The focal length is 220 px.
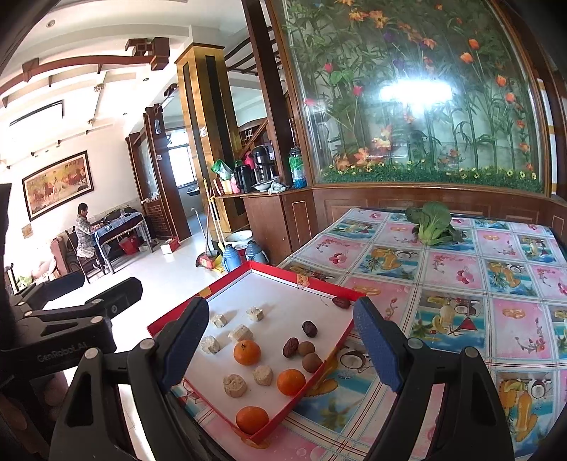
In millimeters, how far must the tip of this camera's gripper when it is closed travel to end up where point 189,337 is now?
61

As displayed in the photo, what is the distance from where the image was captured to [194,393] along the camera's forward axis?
0.22m

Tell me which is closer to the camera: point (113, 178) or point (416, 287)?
point (416, 287)

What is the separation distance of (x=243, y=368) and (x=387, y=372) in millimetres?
230

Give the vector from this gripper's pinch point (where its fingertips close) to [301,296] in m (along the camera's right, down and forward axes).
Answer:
(0.035, 0.063, 0.245)

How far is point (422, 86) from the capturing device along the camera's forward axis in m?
0.87

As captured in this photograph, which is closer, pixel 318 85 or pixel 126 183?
pixel 318 85

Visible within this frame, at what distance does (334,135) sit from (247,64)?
3078mm

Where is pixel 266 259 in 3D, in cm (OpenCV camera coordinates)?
(-12.4, 16.7, 188.3)

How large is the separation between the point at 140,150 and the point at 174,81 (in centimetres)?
220.2

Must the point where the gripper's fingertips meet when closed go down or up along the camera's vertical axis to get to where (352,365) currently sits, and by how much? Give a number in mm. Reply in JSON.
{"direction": "down", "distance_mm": 120}

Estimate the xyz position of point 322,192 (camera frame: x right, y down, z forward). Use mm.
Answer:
(303, -345, 1547)

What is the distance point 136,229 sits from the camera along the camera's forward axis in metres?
3.51

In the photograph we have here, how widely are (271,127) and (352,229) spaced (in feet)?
4.28

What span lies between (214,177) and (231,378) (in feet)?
6.80

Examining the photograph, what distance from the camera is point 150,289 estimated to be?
2082 mm

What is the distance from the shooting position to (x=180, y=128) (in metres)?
4.67

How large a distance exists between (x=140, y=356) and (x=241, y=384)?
0.19 m

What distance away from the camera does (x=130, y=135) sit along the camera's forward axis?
11.750 feet

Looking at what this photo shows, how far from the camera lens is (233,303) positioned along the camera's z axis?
38.2 cm

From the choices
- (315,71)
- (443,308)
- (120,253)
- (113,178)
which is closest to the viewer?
(443,308)

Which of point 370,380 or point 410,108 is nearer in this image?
point 370,380

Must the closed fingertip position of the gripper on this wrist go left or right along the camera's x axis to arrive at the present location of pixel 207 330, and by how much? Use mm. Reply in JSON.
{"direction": "left", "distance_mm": 121}

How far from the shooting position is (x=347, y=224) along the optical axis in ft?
2.17

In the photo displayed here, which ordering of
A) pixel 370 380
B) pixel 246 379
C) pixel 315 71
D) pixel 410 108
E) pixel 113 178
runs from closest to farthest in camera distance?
pixel 370 380 → pixel 246 379 → pixel 410 108 → pixel 315 71 → pixel 113 178

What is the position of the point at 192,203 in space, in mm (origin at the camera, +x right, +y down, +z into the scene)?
(-1851, -758, 4252)

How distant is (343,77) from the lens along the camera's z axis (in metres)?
1.13
